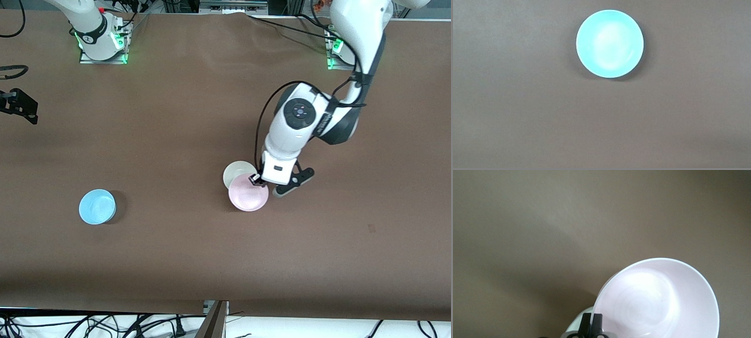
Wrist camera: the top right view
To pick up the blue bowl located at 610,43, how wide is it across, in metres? About 0.126 metres
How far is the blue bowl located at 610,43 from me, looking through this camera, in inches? About 22.3 inches
